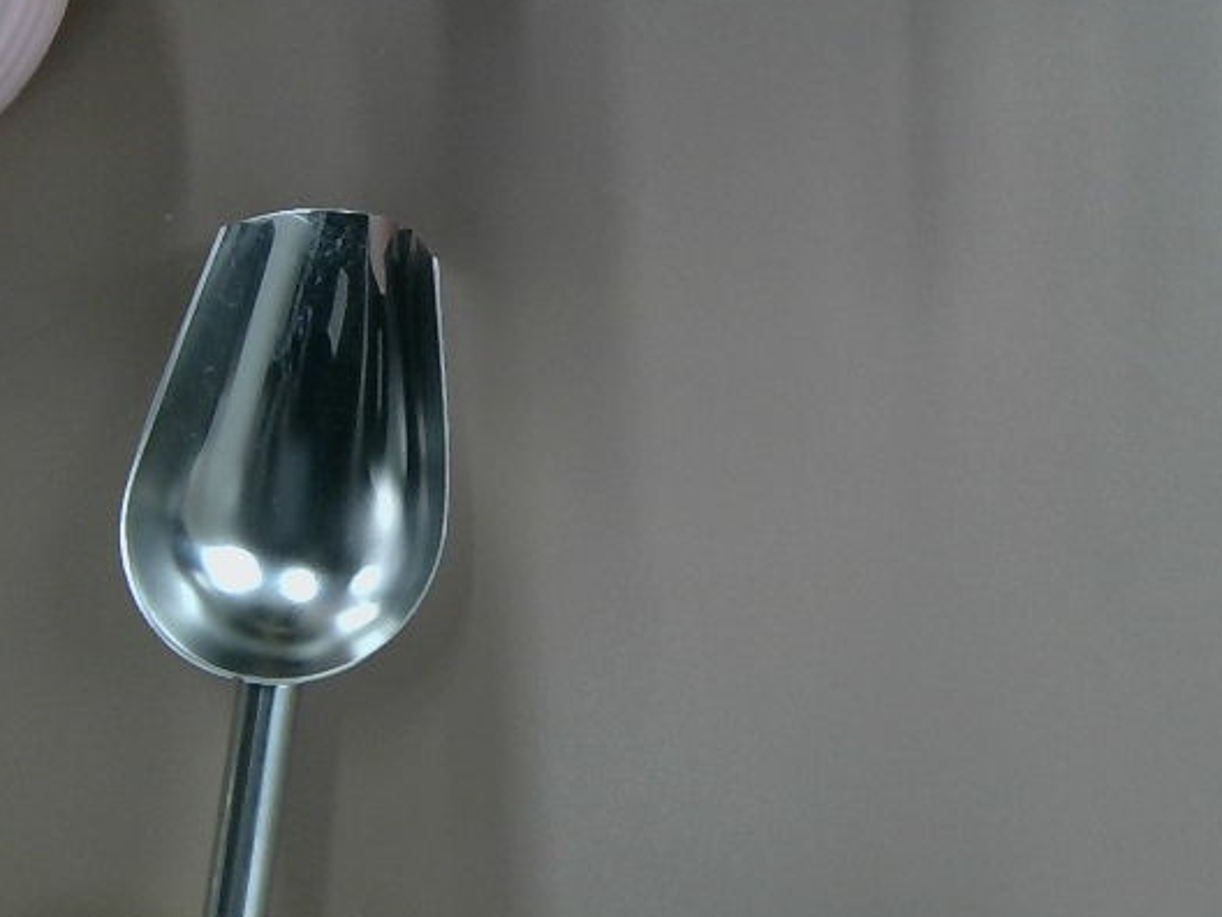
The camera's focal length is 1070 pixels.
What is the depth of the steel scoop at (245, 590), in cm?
31.3
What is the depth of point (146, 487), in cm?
32.2
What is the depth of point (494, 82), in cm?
34.7
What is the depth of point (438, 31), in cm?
34.7
